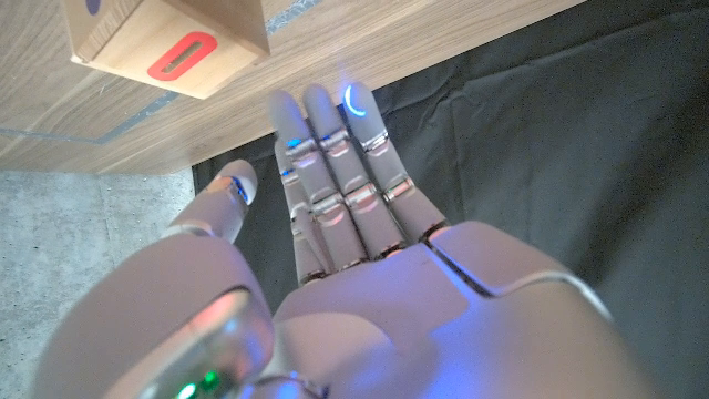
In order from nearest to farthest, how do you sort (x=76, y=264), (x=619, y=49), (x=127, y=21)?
(x=127, y=21) < (x=619, y=49) < (x=76, y=264)

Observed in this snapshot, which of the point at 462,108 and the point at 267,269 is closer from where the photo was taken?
the point at 462,108

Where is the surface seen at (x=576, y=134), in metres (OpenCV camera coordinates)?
(0.375, -0.108, 0.407)

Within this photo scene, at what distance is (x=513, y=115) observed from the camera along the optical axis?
17.27 inches

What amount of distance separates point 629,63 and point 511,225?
27.5cm

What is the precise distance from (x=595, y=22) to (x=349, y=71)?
1.273 ft

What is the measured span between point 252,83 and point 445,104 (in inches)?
13.99

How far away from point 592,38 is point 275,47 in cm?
48.6

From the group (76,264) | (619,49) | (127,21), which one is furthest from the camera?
(76,264)

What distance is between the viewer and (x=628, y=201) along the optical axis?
38.8 centimetres

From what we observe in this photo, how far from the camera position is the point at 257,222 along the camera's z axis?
736 mm

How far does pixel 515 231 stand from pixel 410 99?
30.8 cm

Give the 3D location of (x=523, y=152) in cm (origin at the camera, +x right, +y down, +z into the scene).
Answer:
(31.0, -8.8, 43.8)

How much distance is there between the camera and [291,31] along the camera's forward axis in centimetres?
31.1

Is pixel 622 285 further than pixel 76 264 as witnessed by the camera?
No

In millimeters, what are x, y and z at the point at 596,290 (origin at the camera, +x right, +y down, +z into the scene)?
(417, 131, 415)

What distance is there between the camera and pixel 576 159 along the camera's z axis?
410mm

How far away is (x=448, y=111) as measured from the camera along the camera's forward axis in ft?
1.574

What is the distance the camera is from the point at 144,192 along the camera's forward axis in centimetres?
72.7

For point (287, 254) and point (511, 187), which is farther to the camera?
point (287, 254)

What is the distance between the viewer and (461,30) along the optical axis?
15.13 inches

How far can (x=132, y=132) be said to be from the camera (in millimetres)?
475

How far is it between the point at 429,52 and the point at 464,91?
9.9cm
